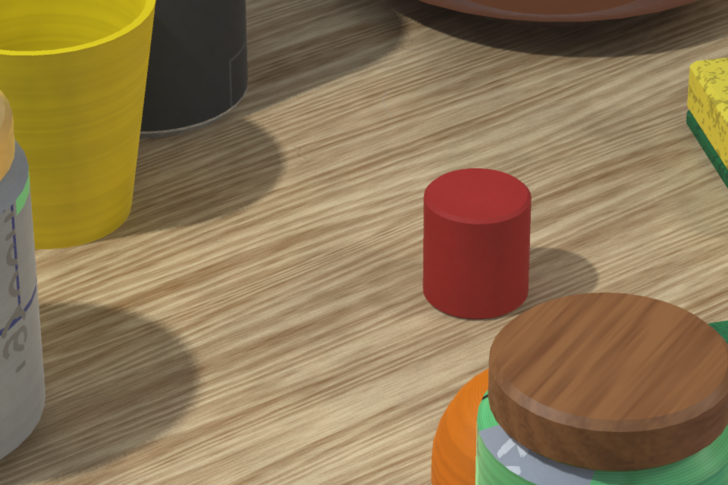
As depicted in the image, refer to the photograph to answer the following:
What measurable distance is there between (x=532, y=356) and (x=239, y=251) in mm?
288

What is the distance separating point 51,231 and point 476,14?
202 mm

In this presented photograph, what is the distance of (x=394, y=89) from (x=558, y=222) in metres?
0.111

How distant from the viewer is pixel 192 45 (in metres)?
1.028

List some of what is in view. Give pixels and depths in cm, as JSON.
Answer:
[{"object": "cylinder", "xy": [476, 243], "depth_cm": 92.7}]

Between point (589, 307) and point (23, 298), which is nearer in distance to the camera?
point (589, 307)

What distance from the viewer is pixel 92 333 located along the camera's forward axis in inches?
36.88

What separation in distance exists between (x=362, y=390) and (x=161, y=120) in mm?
175

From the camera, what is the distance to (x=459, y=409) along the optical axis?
2.658 ft

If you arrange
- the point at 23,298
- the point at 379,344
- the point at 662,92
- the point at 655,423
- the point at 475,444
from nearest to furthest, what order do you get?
1. the point at 655,423
2. the point at 475,444
3. the point at 23,298
4. the point at 379,344
5. the point at 662,92

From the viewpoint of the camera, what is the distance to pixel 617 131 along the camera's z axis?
1.050m

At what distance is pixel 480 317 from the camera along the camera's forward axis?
941 mm

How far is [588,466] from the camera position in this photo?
0.688 m

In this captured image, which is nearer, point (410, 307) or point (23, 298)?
point (23, 298)

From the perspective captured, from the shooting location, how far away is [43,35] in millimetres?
1005

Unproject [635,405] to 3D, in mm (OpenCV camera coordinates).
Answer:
(65, 39, 687)

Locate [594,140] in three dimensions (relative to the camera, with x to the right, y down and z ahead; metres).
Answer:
(0.083, -0.037, 1.045)

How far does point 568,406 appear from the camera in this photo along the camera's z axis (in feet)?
2.253
